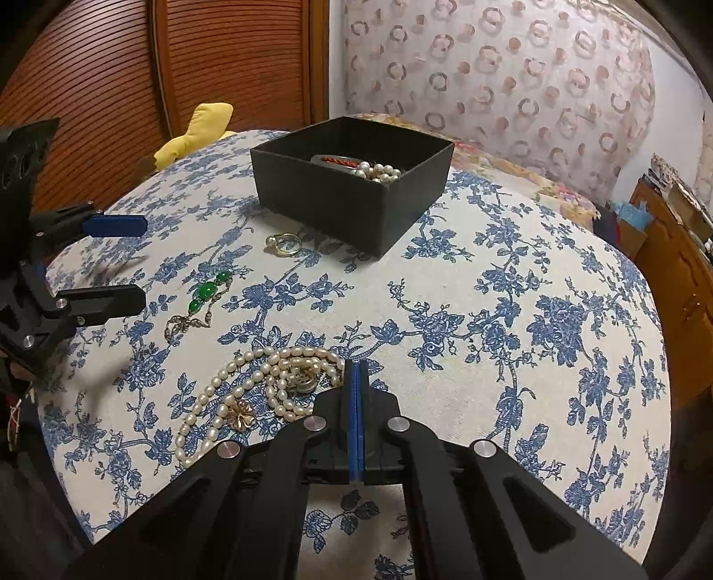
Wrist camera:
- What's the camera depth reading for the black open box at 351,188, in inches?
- Approximately 6.2 inches.
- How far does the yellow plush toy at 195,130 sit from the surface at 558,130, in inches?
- Approximately 79.0 inches.
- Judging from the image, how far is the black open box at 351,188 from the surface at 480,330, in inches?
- Approximately 4.5 inches.
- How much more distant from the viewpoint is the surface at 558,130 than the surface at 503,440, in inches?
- Approximately 42.1 inches.
